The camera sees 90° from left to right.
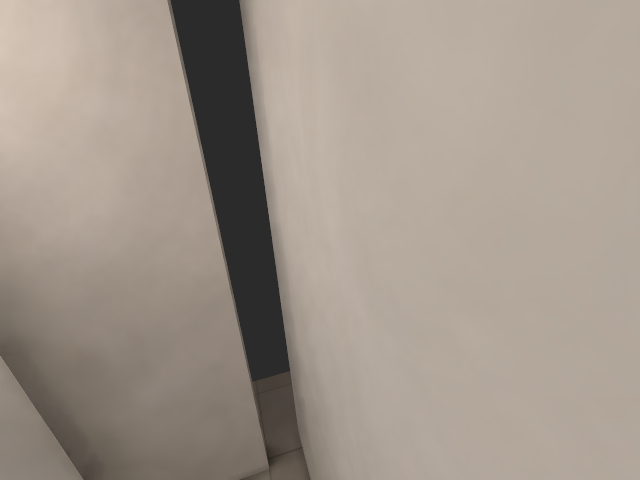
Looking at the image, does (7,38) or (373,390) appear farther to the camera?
(7,38)

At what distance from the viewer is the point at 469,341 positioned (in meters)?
0.191

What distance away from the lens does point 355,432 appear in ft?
1.650

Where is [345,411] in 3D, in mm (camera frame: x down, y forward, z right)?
(291, 544, 43)

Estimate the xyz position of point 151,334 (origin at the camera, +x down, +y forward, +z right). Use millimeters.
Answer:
(320, 1085, -571)

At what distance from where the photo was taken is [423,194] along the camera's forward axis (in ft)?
0.686

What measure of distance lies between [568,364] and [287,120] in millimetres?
535

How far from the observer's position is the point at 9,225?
836 millimetres

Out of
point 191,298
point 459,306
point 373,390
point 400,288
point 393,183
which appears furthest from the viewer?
point 191,298

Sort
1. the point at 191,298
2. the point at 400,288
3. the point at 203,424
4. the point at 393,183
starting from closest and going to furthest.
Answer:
the point at 393,183 → the point at 400,288 → the point at 191,298 → the point at 203,424

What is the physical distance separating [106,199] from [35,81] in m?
0.299

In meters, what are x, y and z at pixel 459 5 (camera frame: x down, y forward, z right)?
(-0.112, 0.152, 0.066)

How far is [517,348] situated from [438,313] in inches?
2.49

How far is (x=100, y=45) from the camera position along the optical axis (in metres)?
0.745

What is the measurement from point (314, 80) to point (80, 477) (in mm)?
1525

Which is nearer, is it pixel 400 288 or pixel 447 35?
pixel 447 35

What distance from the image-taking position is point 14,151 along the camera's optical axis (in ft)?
2.549

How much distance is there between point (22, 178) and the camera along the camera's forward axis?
2.636 ft

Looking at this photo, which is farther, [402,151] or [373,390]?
[373,390]

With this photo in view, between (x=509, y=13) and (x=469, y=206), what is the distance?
0.084 m

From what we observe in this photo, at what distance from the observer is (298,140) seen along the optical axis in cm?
51.6

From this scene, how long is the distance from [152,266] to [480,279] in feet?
3.348

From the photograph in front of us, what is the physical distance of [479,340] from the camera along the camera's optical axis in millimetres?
182
